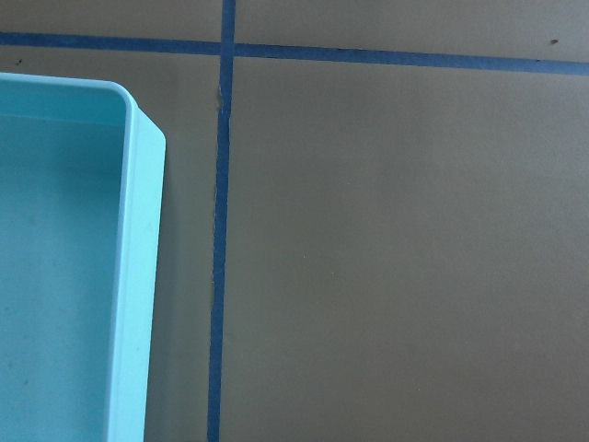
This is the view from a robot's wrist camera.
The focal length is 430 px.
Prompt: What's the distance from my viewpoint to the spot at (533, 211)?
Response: 35.4 cm or so.

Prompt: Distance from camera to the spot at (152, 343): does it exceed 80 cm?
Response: no

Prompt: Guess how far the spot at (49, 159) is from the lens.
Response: Around 33.6 cm.

